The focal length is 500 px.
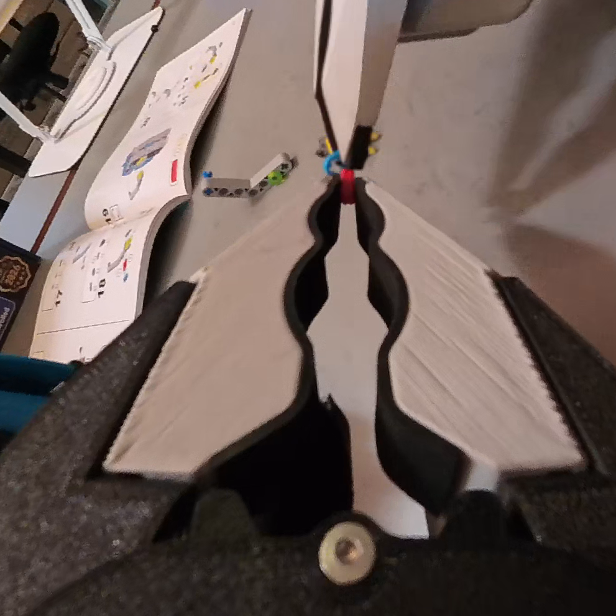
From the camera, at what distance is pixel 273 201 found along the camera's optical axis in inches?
10.52

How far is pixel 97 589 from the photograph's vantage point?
5.6 cm

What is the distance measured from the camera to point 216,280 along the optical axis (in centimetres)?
9.7

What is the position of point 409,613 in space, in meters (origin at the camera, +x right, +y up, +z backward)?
(0.010, -0.028, -0.052)

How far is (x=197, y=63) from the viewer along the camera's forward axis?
0.41 m

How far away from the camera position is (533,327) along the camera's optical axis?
0.08 m

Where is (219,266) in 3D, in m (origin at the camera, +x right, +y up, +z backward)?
(-0.017, 0.009, -0.101)

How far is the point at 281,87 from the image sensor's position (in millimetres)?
307

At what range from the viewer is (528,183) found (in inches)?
6.52

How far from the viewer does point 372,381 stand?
0.607 ft

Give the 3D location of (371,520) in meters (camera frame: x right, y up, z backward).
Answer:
(0.021, -0.062, -0.163)

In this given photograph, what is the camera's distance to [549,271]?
0.496 ft
